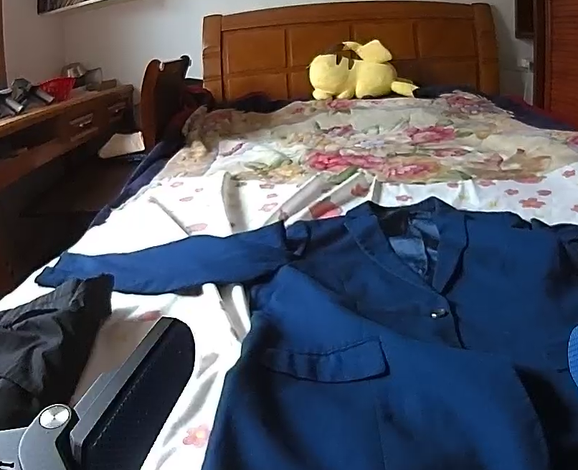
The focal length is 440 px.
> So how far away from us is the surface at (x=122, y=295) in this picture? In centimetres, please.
The surface at (x=122, y=295) lies at roughly 51.9 centimeters from the camera.
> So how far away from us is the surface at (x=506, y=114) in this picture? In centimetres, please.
The surface at (x=506, y=114) lies at roughly 135.3 centimeters from the camera.
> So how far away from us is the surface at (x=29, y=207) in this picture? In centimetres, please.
The surface at (x=29, y=207) lies at roughly 119.7 centimeters from the camera.
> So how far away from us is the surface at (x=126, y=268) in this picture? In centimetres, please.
The surface at (x=126, y=268) lies at roughly 55.9 centimeters from the camera.
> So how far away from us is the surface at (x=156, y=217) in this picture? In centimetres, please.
The surface at (x=156, y=217) lies at roughly 77.6 centimeters from the camera.
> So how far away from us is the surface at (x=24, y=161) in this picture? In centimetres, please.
The surface at (x=24, y=161) lies at roughly 118.1 centimeters from the camera.
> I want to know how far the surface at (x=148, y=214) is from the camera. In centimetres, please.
The surface at (x=148, y=214) lies at roughly 80.0 centimeters from the camera.
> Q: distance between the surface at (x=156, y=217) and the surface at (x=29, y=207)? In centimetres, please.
The surface at (x=29, y=207) lies at a distance from the surface at (x=156, y=217) of about 70.2 centimeters.
